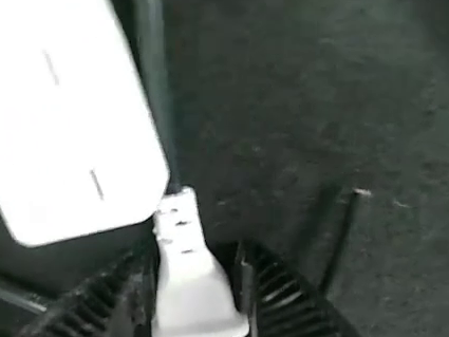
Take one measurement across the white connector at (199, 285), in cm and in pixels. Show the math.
Physical span ≈ 1.9 cm
Opposite edges: (155, 304), (225, 274)
Span in pixels = √((225 − 155)² + (304 − 274)²) = 76 px
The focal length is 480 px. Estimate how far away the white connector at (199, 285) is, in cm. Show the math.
Depth = focal length × physical span / span in pixels = 480 × 1.9 / 76 = 12.0 cm
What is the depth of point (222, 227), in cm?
12.2
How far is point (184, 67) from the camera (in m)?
0.10
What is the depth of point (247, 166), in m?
0.12
